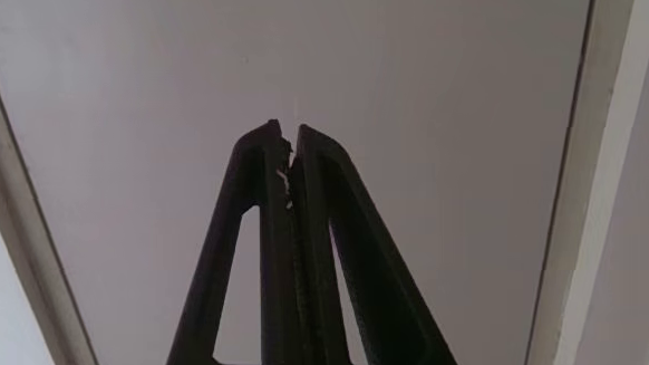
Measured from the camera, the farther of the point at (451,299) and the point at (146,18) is the point at (451,299).
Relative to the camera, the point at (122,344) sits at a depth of 0.80 m.
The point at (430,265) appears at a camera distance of 0.77 m.
